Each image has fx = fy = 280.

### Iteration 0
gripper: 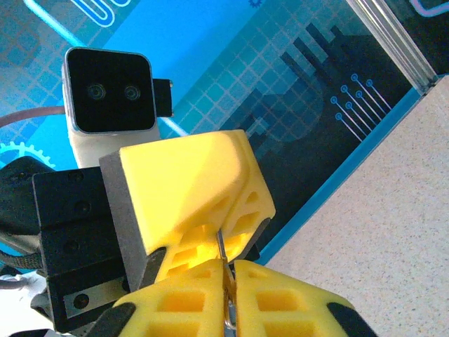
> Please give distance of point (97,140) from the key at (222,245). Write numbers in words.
Ninety-six millimetres
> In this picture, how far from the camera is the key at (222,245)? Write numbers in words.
Ninety-six millimetres

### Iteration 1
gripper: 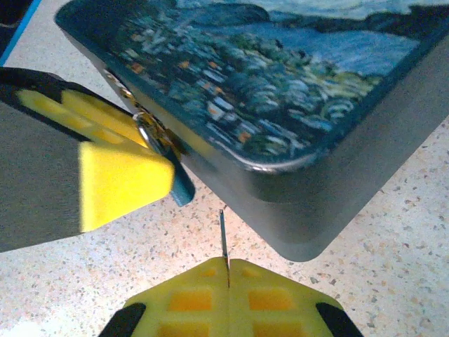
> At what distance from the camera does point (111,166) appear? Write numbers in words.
Ninety-eight millimetres
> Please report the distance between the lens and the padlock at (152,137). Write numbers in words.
One hundred seventeen millimetres

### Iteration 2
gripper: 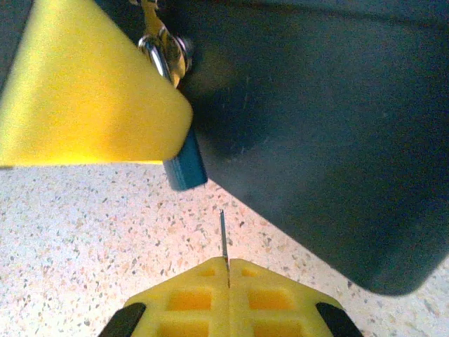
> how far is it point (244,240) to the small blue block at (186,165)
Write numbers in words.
Eighty-two millimetres

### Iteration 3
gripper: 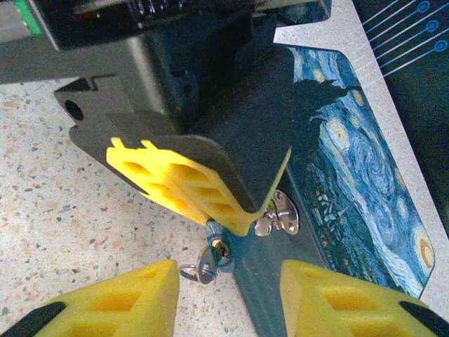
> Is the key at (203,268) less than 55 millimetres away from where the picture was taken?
Nope

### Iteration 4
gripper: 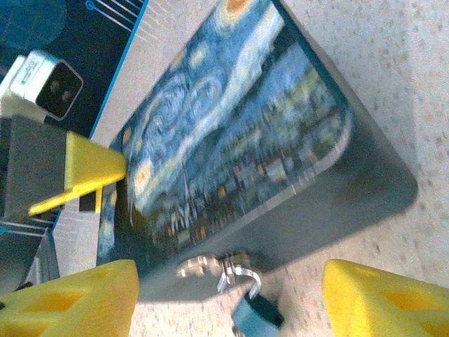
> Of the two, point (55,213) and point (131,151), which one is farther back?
Point (55,213)
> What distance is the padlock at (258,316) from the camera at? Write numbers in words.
One hundred forty millimetres
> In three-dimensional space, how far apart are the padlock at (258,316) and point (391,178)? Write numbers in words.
Ninety-three millimetres
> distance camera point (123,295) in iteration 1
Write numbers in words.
Two hundred nine millimetres
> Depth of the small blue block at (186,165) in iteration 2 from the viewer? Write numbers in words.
Eighty millimetres
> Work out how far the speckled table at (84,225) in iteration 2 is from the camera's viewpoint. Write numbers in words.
One hundred ninety millimetres
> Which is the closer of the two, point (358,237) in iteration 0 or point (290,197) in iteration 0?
Point (358,237) in iteration 0
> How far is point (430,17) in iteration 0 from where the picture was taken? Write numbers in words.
Five hundred sixty-three millimetres
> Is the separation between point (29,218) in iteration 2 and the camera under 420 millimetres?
Yep
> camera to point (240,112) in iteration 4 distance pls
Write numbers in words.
One hundred ten millimetres
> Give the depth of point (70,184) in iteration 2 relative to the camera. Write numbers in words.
Two hundred fifteen millimetres
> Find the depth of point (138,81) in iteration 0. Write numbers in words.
One hundred fifty-two millimetres
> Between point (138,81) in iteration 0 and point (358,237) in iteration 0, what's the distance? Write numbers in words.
Four hundred ninety-six millimetres
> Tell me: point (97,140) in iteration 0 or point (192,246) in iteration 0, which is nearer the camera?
Point (192,246) in iteration 0
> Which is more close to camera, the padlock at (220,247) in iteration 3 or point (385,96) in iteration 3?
The padlock at (220,247) in iteration 3
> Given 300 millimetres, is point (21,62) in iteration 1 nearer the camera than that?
Nope
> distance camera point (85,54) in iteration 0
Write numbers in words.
One hundred thirty-five millimetres
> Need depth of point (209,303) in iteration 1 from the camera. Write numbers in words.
Sixty-nine millimetres
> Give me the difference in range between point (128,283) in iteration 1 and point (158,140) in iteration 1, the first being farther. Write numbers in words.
Ninety-one millimetres
